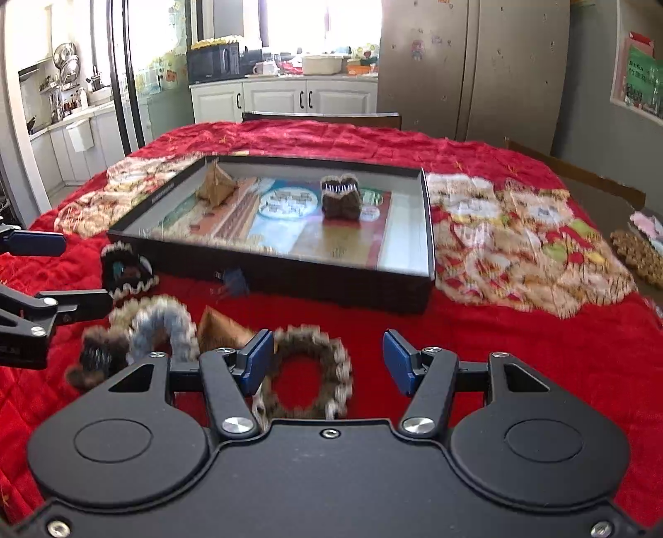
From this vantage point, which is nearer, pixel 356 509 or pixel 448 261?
pixel 356 509

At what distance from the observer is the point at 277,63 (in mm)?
1770

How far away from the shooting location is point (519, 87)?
1053 mm

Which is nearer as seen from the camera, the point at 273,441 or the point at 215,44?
the point at 273,441

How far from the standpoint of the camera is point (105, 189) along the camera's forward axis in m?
0.44

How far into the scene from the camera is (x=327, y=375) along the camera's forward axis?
18.9cm

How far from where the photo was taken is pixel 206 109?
1.91 metres

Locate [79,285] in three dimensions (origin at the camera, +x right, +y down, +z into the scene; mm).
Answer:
(-271, 27, 253)

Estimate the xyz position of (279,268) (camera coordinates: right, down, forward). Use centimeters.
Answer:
(-3.8, 0.6, 23.3)

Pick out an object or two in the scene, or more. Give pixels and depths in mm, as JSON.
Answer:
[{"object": "shallow black rectangular box", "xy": [290, 273], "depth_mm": 233}, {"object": "dark brown fuzzy hair clip", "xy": [341, 201], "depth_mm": 321}]

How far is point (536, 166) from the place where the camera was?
20.18 inches

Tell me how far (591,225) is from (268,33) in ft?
8.03

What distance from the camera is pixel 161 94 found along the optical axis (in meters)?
1.75

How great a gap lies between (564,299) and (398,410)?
0.691ft

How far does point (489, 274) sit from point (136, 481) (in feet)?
0.98

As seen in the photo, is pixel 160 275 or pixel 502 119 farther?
pixel 502 119

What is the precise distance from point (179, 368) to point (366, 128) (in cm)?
63.2

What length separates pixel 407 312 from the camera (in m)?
0.23
